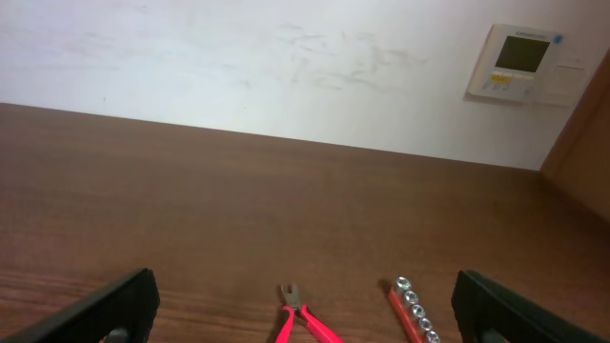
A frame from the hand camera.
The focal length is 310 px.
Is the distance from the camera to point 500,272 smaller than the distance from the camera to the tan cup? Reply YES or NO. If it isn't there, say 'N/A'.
N/A
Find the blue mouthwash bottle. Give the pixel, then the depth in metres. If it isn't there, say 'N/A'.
N/A
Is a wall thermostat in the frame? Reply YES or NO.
YES
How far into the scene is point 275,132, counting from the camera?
0.629 m
